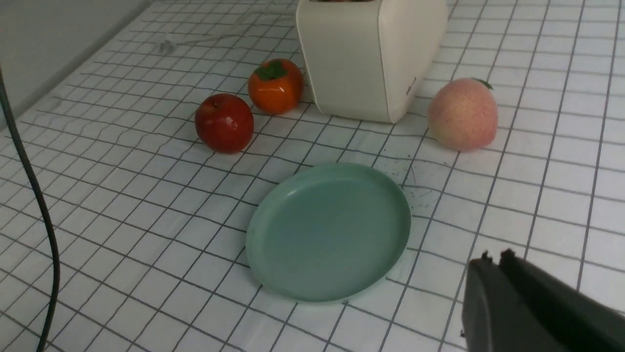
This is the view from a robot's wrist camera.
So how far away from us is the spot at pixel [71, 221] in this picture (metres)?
About 0.629 metres
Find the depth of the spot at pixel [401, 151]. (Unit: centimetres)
About 56.2 centimetres
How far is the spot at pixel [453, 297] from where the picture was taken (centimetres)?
About 41.7 centimetres
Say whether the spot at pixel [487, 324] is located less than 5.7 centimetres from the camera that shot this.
No
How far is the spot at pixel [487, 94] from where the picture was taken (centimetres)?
About 49.6 centimetres
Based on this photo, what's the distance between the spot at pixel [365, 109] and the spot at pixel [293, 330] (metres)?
About 0.290 metres
